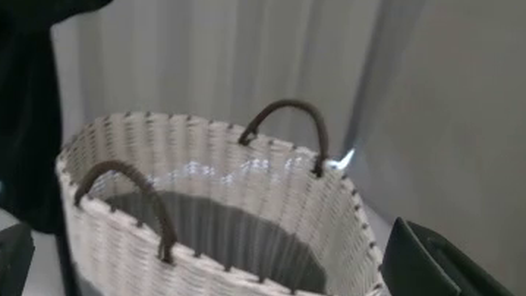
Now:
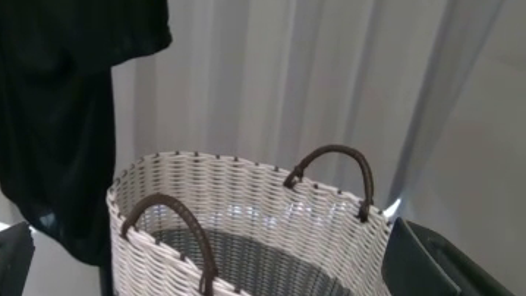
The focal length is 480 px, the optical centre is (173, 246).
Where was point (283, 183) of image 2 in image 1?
[238, 141]
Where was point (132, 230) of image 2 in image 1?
[86, 199]
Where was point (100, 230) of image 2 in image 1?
[52, 198]
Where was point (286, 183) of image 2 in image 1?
[241, 141]
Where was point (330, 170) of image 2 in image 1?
[284, 125]
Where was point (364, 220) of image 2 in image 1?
[320, 175]
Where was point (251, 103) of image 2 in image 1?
[201, 57]
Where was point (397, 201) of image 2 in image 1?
[351, 151]
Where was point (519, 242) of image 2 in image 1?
[465, 187]
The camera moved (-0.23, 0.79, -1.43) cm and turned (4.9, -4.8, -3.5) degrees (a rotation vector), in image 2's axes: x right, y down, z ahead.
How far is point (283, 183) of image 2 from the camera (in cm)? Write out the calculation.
Same point in image 1: (238, 141)
Lens distortion: small
Without the rotation = (238, 141) rotated by (-4.9, 4.8, 3.5) degrees = (283, 187)
Parallax in y = 187 - 183 = 4 px, too small to triangulate
Depth by eye ~ 79.1 cm
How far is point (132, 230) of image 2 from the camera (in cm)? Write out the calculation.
Same point in image 1: (86, 199)
Lens distortion: small
Without the rotation = (86, 199) rotated by (-4.9, 4.8, 3.5) degrees = (129, 237)
Parallax in y = 237 - 230 = 7 px, too small to triangulate
Depth by eye ~ 57.7 cm
